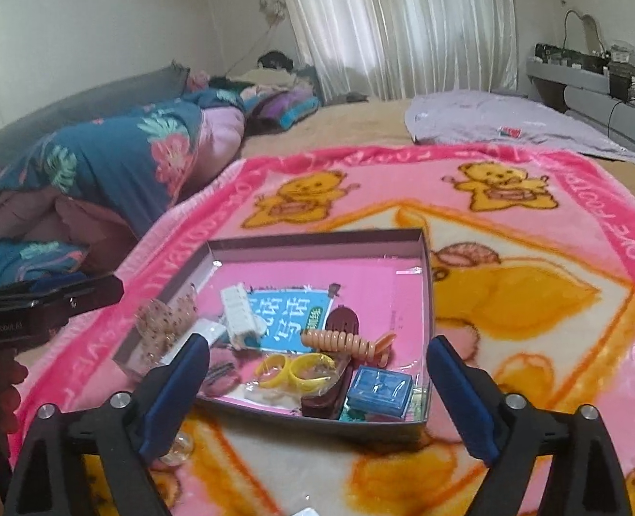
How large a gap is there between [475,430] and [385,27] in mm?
2780

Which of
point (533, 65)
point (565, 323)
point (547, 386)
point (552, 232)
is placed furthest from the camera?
point (533, 65)

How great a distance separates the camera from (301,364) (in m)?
0.225

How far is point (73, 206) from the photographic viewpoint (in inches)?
19.06

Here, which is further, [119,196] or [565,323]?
[119,196]

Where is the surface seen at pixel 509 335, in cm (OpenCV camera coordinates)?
(17.3, 7.0, 22.1)

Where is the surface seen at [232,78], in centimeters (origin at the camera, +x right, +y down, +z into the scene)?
(-67.2, -141.9, 197.3)

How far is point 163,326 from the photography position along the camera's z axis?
0.291m

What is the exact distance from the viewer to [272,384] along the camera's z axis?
21.6 cm

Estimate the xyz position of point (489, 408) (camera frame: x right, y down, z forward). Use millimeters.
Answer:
(51, 44, 69)

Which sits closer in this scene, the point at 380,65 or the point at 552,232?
the point at 552,232

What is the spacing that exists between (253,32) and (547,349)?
3057 mm

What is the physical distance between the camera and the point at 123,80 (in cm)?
134.0

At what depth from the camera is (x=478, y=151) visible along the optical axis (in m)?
0.561

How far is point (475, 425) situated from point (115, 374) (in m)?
0.368

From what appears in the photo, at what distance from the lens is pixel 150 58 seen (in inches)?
61.95

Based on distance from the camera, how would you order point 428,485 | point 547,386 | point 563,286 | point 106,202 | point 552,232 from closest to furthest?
point 428,485 < point 547,386 < point 563,286 < point 552,232 < point 106,202

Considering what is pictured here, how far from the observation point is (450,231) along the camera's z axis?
1.209 feet

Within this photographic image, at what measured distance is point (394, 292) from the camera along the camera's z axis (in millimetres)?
303

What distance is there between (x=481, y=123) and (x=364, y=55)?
1976mm

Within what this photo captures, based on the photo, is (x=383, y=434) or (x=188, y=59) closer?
(x=383, y=434)

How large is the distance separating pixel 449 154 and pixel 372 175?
0.606 ft

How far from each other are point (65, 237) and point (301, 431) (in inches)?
26.38
